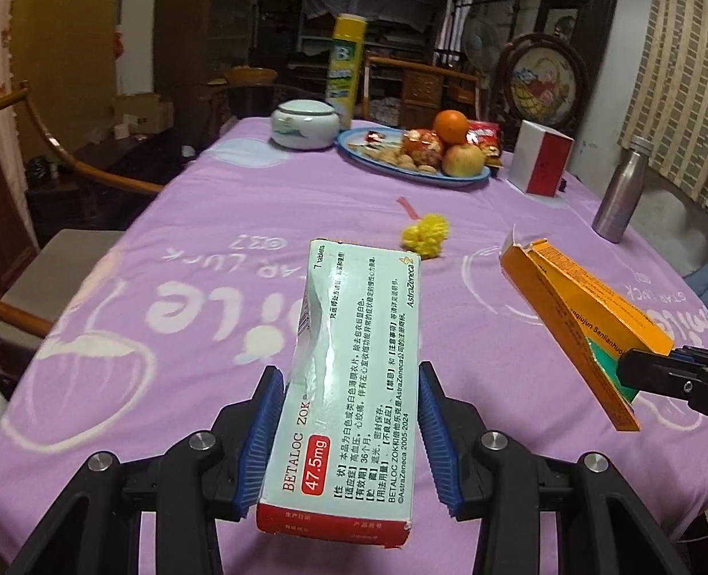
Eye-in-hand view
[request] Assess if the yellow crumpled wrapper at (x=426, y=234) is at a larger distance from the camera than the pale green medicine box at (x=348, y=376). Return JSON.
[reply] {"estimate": true}
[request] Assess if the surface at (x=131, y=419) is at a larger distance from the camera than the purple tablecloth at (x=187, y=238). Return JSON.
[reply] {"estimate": false}
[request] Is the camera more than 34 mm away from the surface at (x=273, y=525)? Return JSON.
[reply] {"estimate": true}
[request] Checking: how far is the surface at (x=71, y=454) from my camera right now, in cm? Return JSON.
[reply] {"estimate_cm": 15.6}
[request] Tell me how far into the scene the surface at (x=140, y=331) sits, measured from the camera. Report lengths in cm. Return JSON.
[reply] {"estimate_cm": 25.6}
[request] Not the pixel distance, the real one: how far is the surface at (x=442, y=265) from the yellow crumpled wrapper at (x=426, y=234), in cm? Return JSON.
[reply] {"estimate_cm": 4.1}
